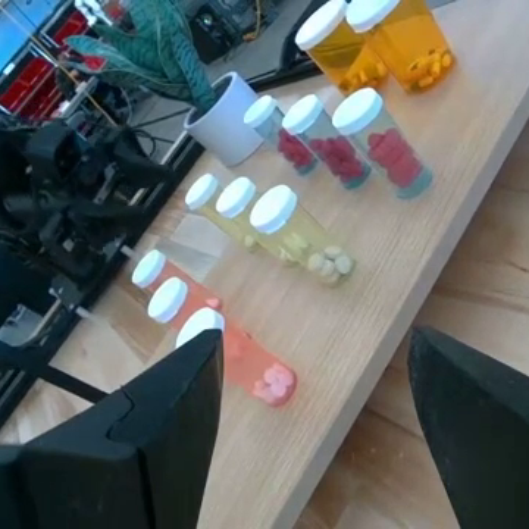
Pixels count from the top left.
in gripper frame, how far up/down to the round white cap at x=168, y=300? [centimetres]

Go 5.4 centimeters down.

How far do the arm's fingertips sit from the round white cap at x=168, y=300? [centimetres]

16.9 centimeters.

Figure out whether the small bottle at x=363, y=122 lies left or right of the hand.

Pretty sure it's right.

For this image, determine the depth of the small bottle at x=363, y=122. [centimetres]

Around 24.2 centimeters.

